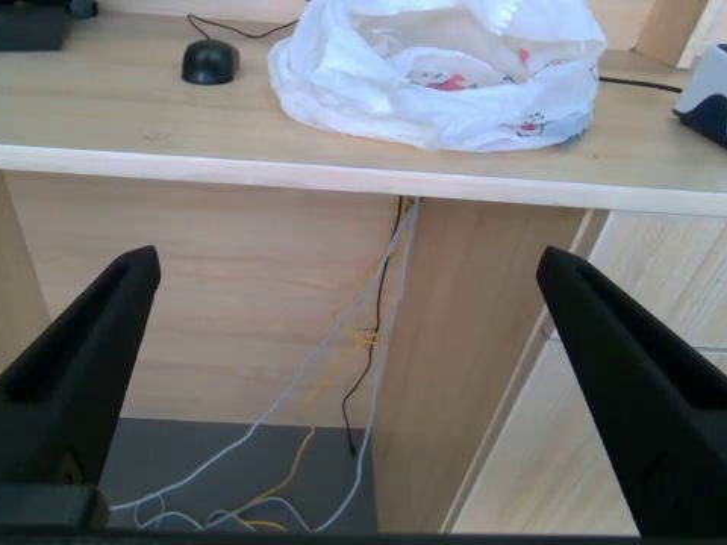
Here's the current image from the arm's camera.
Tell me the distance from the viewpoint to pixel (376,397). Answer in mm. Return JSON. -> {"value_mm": 1136}
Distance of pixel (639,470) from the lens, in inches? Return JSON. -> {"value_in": 3.7}
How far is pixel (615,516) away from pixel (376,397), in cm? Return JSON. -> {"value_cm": 57.0}
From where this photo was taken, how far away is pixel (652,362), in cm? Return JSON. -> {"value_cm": 9.9}
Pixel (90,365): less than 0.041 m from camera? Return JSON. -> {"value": false}
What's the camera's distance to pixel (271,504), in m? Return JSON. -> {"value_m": 1.080}
